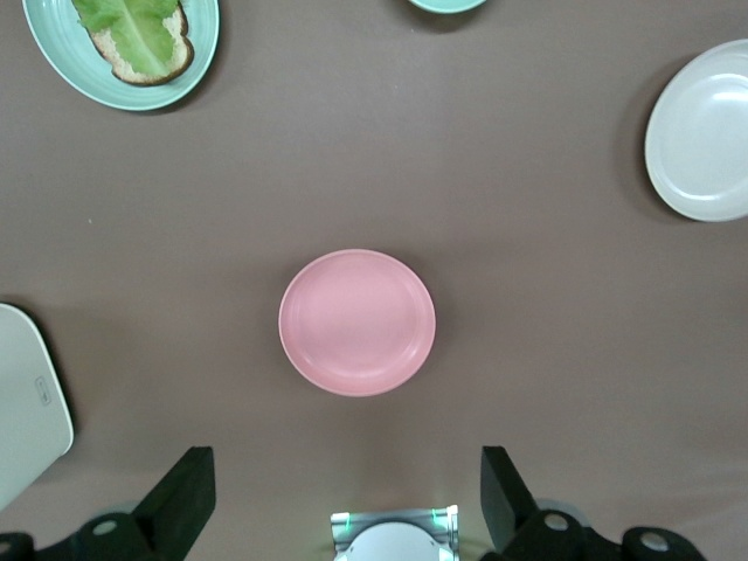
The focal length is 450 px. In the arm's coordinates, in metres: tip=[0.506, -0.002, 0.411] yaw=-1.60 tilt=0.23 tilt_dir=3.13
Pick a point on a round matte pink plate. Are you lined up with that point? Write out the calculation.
Round matte pink plate: at (357, 320)
Going straight down, the gripper lands at: (367, 230)
Offset right in the picture ≈ -0.017 m
Offset up in the picture ≈ -0.119 m
Picture right, in the arm's axes = (cos(yaw), sin(yaw)) = (cos(-1.60), sin(-1.60)) = (-0.029, -1.000)
Picture up, in the arm's axes = (-sin(yaw), cos(yaw)) = (1.000, -0.029)
Move = offset right * picture right + offset up * picture up = -0.017 * (-0.029, -1.000) + (-0.119) * (1.000, -0.029) = (-0.119, 0.020) m
Target = tip + move = (0.506, -0.002) + (-0.119, 0.020) = (0.387, 0.018) m
Length of the move = sqrt((-0.119)^2 + 0.020^2) = 0.121 m
Lined up (within 0.02 m)? 0.121 >= 0.02, so no
